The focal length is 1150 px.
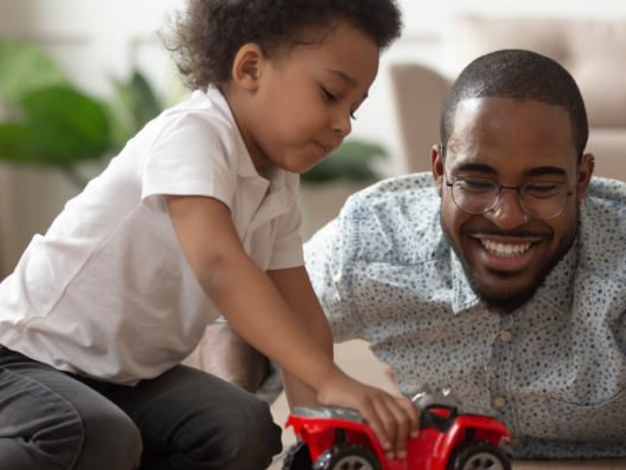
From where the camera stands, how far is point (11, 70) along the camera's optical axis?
14.5ft

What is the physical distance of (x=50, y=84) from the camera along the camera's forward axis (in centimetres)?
440

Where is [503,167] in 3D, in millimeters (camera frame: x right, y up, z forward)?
(247, 87, 1476)

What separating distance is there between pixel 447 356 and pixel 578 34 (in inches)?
97.8

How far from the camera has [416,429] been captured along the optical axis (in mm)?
1296

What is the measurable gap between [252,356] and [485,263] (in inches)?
19.8

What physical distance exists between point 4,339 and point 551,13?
3.46 metres

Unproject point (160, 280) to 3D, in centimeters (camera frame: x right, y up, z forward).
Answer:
(-20, -6, 148)

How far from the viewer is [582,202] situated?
169 cm

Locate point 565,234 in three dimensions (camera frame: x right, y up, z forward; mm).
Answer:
(342, 1, 1549)

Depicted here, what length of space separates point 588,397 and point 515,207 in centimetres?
34

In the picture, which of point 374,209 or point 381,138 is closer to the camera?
point 374,209

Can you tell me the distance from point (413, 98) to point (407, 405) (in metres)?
2.19

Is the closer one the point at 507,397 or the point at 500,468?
the point at 500,468

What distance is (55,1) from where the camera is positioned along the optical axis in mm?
4779

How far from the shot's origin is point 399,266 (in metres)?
1.72

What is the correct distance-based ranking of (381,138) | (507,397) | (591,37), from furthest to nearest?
(381,138), (591,37), (507,397)

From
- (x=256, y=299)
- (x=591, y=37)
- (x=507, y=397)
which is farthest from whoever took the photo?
(x=591, y=37)

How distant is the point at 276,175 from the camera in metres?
1.53

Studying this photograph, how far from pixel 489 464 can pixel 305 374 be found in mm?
241

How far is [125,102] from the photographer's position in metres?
4.40

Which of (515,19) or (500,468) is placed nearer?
(500,468)

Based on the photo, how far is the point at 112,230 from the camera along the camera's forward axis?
1478mm
